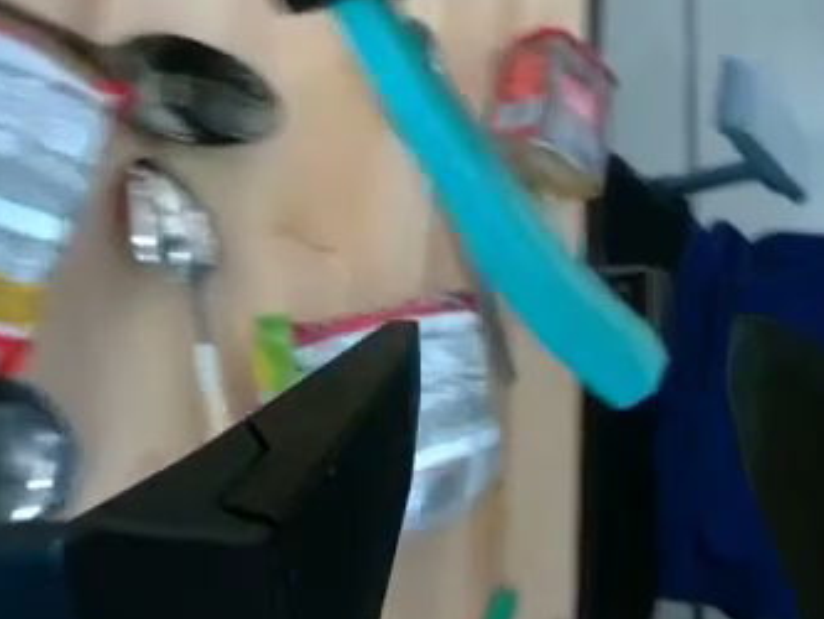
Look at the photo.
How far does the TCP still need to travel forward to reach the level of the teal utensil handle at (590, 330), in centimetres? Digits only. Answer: 2
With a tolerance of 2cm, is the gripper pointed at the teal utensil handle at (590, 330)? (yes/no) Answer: yes
